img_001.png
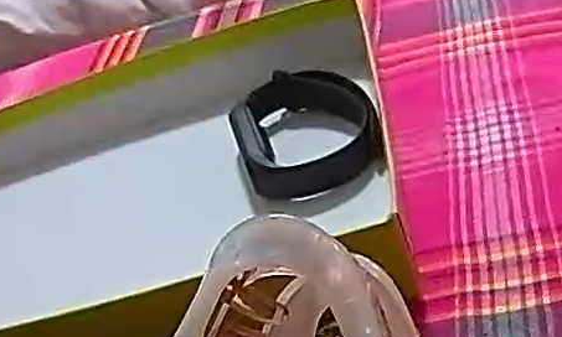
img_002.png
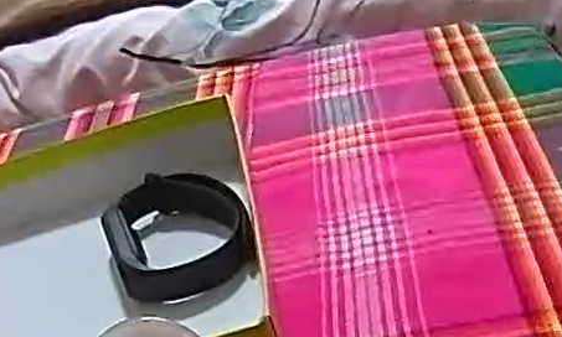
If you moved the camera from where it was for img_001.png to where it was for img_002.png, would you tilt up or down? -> up
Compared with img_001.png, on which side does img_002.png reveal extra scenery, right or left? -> right
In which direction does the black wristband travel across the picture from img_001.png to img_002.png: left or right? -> left
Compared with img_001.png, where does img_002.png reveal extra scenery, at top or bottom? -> top
